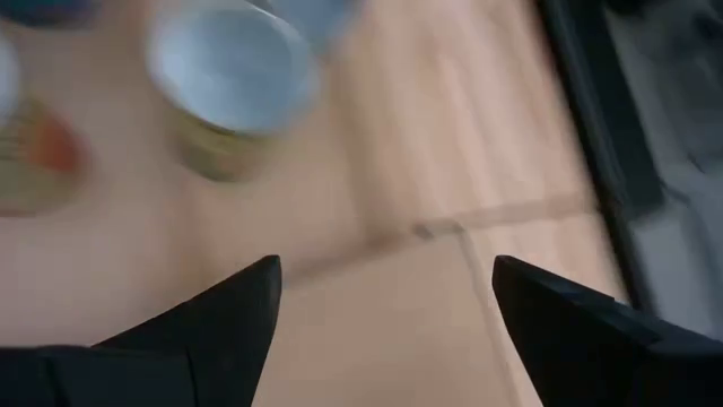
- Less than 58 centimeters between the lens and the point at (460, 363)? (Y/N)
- Y
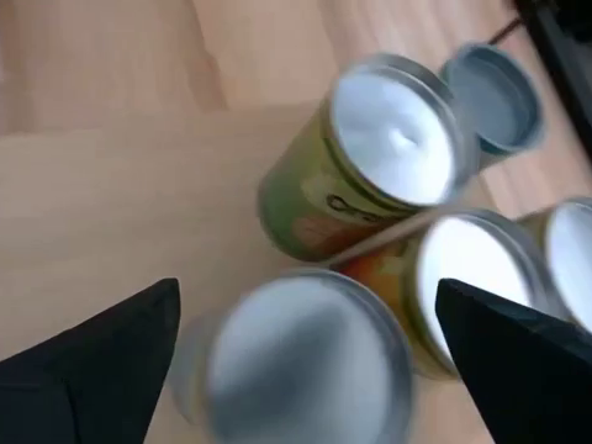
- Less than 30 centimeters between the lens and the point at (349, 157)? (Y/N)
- Y
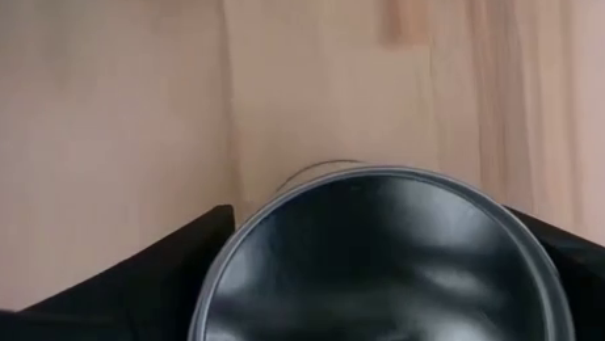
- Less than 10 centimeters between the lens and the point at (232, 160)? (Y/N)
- N
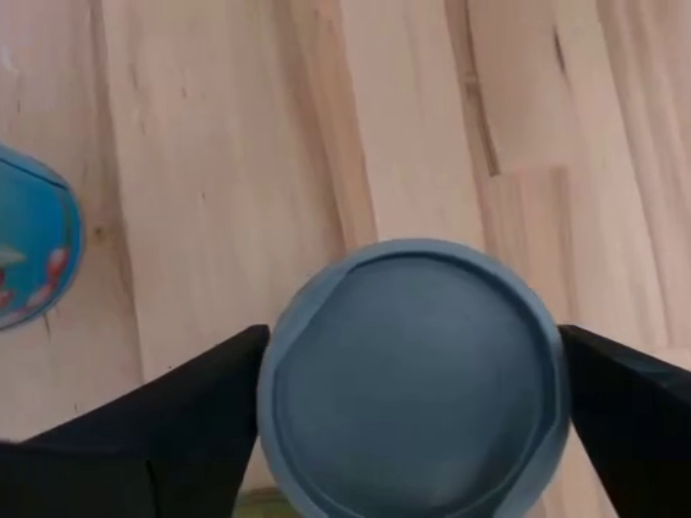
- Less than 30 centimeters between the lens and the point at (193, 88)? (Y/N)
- Y
